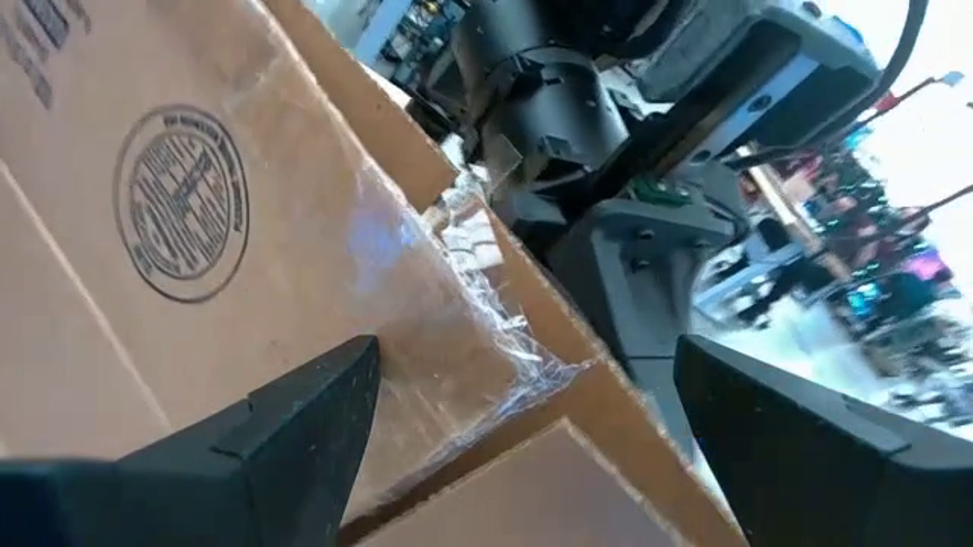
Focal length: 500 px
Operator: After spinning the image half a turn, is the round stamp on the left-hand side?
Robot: No.
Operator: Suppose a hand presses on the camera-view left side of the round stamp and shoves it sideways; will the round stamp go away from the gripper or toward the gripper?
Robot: Toward the gripper.
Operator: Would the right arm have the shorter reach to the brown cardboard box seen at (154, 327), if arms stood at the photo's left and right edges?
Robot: No.
